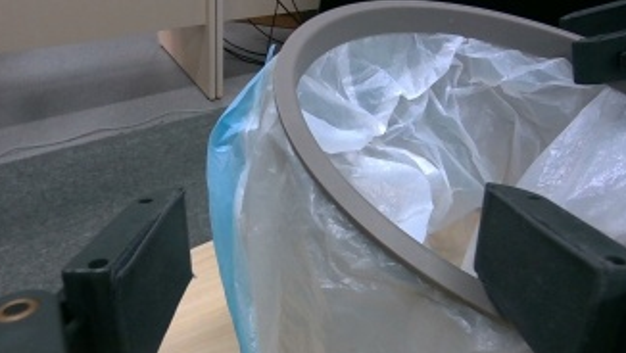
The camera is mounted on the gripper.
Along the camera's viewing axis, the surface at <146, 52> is 76.7 inches out.
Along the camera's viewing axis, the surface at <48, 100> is 61.8 inches out.
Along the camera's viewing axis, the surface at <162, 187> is 51.9 inches out.
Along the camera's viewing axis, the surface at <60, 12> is 47.6 inches out.
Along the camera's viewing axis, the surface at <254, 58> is 79.2 inches out.
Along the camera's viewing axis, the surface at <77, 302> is 2.5 inches out.
